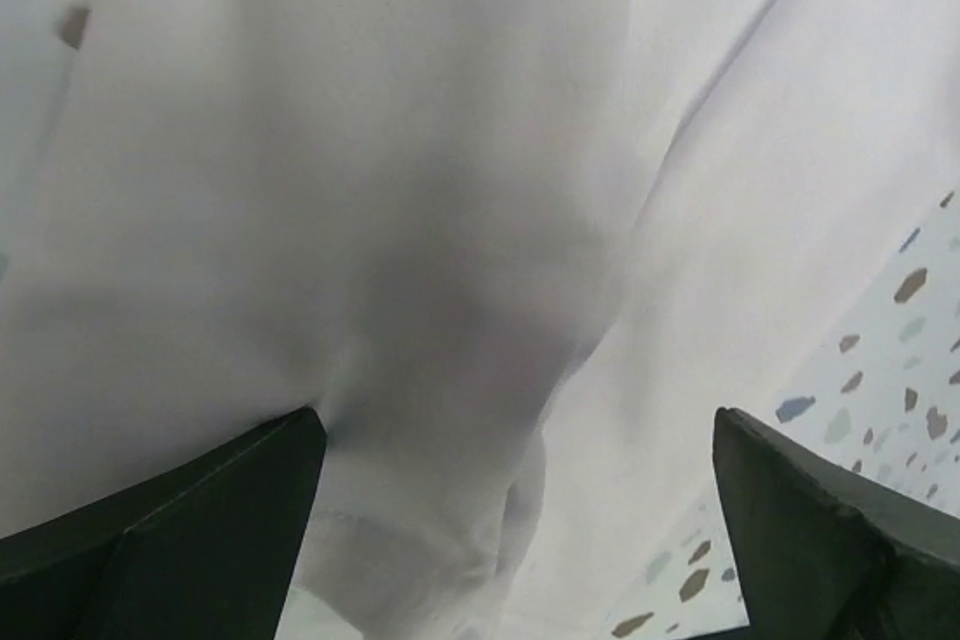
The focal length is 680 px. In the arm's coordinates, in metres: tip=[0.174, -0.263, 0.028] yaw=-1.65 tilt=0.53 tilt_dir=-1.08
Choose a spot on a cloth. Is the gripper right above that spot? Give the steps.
Cloth: pixel (509, 178)
Where the gripper would land: (497, 401)
Gap right in the picture ~ 0.007 m
Gap up in the picture ~ 0.049 m
Picture right, in the arm's axes = (cos(yaw), sin(yaw)) = (cos(-1.65), sin(-1.65)) = (-0.079, -0.997)
Picture up, in the arm's axes = (-sin(yaw), cos(yaw)) = (0.997, -0.079)
Move = gap right * picture right + gap up * picture up = 0.007 * (-0.079, -0.997) + 0.049 * (0.997, -0.079) = (0.048, -0.011) m
Goal = tip + move = (0.174, -0.263) + (0.048, -0.011) = (0.222, -0.274) m
Length of the move = sqrt(0.048**2 + (-0.011)**2) = 0.049 m
Lined up (within 0.02 m)? 0.049 >= 0.02, so no
